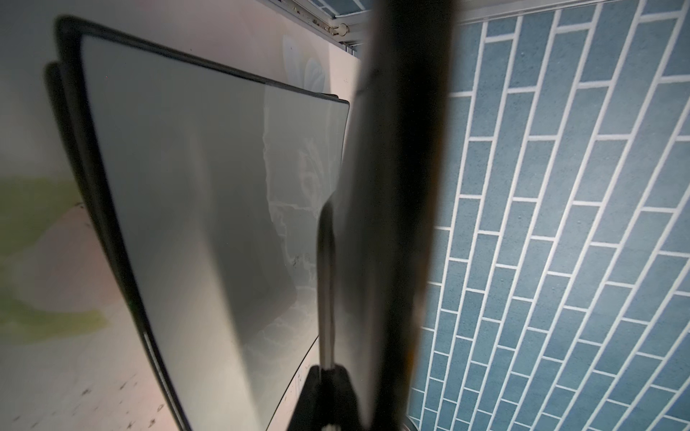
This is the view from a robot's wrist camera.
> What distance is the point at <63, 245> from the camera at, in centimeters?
roughly 9.0cm
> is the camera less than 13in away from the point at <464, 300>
no
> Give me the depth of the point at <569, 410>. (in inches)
roughly 20.8in
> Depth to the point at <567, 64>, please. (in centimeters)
roughly 33.1cm
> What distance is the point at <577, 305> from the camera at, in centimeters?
roughly 44.2cm
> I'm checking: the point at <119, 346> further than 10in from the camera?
no
